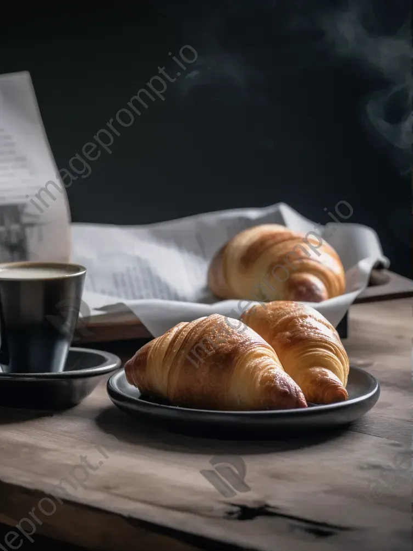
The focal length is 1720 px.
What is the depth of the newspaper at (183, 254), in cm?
159.4
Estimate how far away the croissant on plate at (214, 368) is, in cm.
117.8
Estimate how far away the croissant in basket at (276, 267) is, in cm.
149.1
